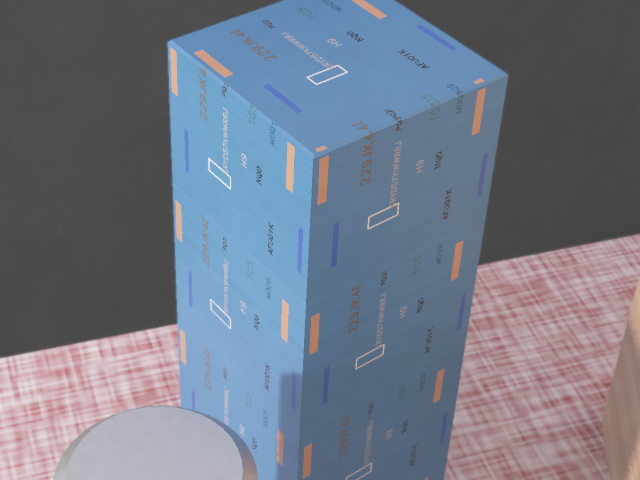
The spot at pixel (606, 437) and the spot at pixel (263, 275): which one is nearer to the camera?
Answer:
spot at pixel (263, 275)
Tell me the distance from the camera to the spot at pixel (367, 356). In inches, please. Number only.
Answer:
16.3
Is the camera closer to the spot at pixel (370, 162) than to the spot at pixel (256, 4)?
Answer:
yes
